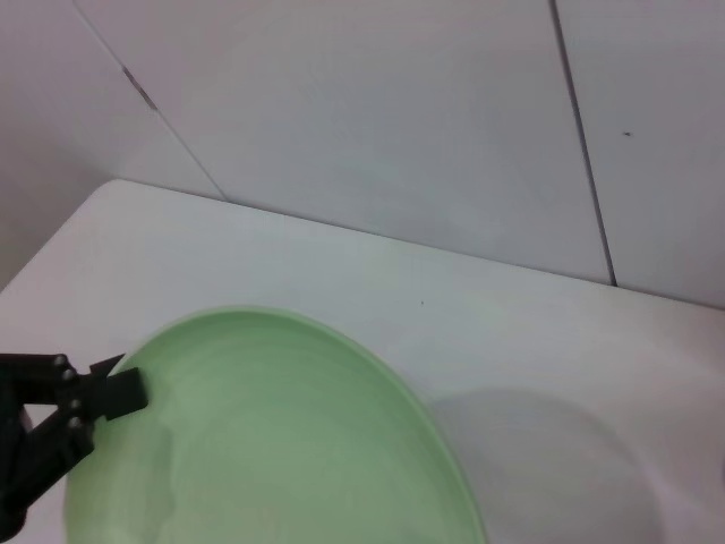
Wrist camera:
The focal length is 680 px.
Question: For this image, determine the depth of the surface at x=561, y=162. Answer in inches. Roughly is fine.
Answer: That's 15 inches.

Question: At what distance from the camera does the surface at x=41, y=515 appear? Answer in inches. Roughly is fine.
Answer: 21 inches.

Question: Estimate the camera's range to the surface at x=82, y=210. Answer in inches. Roughly is fine.
Answer: I'd estimate 32 inches.

Question: Straight-line distance, the surface at x=82, y=210 to the surface at x=518, y=246? Answer in inches. Roughly is fine.
Answer: Looks like 22 inches.

